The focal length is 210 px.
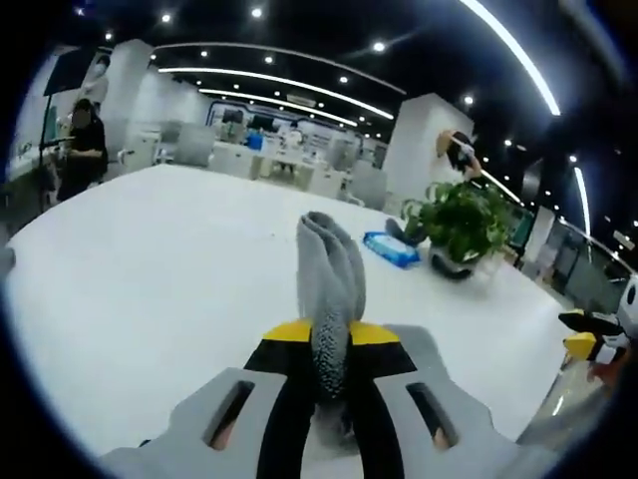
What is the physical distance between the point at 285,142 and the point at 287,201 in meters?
2.778

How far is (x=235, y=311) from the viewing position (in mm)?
259

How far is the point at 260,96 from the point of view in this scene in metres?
4.919

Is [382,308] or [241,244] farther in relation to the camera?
[241,244]

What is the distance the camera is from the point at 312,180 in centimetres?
276.1

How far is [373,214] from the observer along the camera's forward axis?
1108mm

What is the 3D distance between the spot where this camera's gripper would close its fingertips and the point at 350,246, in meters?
0.049

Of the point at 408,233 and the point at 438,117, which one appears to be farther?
the point at 438,117

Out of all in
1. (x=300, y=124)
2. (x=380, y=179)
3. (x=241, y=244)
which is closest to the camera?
(x=241, y=244)

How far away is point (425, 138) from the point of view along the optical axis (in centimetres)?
296.1

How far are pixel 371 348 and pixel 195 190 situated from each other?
2.565ft

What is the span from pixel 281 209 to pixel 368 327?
678 mm

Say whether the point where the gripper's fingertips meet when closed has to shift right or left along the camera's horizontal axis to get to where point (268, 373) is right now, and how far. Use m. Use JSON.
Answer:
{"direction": "left", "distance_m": 0.019}

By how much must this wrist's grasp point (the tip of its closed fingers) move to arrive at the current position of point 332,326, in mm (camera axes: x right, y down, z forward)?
(5, -2, -24)

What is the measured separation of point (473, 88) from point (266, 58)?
389.5 cm

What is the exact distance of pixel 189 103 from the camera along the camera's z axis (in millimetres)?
4298

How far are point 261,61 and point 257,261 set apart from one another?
489.5cm

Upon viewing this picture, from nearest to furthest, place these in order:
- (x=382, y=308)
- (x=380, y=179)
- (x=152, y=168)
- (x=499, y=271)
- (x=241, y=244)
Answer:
(x=382, y=308), (x=241, y=244), (x=152, y=168), (x=499, y=271), (x=380, y=179)

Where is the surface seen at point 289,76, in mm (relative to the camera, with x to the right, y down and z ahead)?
(-884, -3644, 3930)

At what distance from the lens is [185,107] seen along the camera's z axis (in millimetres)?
4239

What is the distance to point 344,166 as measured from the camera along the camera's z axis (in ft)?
11.772

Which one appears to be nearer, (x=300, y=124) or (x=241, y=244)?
(x=241, y=244)

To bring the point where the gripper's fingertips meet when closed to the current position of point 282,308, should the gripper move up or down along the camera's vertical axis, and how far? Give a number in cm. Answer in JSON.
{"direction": "down", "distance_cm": 6.4}

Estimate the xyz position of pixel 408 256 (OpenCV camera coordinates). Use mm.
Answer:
(228, 70, 564)

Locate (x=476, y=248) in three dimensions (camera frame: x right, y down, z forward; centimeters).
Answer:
(41.7, 4.7, 48.7)

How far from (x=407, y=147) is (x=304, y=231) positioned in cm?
386.9

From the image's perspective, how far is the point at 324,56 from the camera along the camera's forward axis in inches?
111.38
